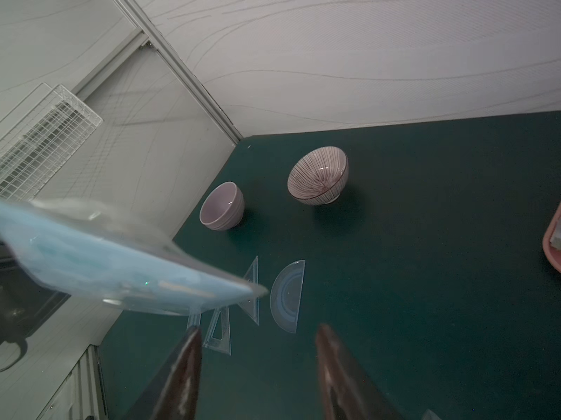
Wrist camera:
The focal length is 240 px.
**How far forward must the end effector still travel before its fingertips draw even with the striped bowl at (318, 175), in mm? Format: JSON**
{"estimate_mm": 376}

**Relative to my gripper, is the striped bowl at (318, 175) on the left or the right? Format: JSON**
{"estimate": "right"}

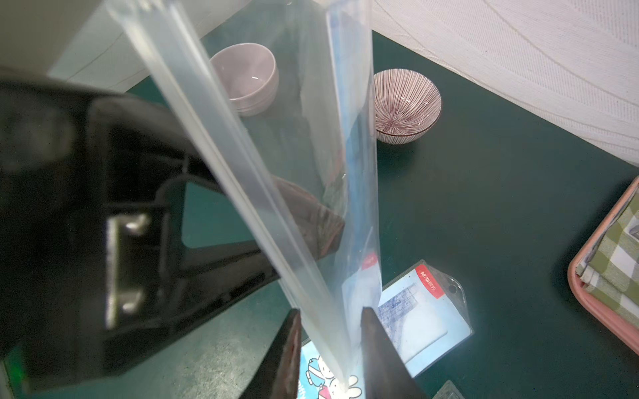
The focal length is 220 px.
**How far forward must the end effector still travel before its fingertips draw even with the striped bowl at (407, 94), in mm? Format: JSON**
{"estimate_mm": 314}

**Relative to my gripper, is the striped bowl at (407, 94) on the left or the right? Format: JSON**
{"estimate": "right"}

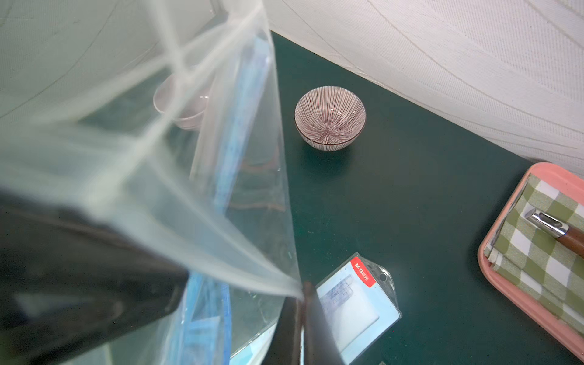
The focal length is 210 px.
**How far forward must the end effector still travel before its fingertips draw even with the striped bowl at (329, 113), in mm? Format: JSON**
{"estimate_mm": 327}

**Relative to my gripper, is the striped bowl at (329, 113) on the left or the right? Format: JSON**
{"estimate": "right"}

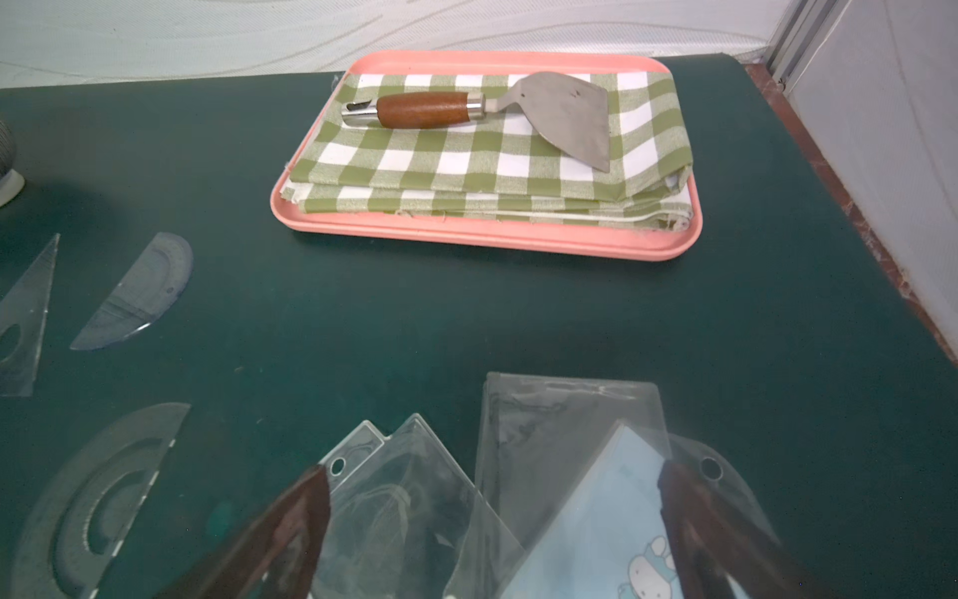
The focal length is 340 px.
**How far forward must the end effector still travel before its fingertips draw even with the pink tray at (606, 242), in mm? Format: JSON**
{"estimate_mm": 159}

**Relative to my gripper, is the pink tray at (606, 242) on the left or the right? Format: JSON**
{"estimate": "right"}

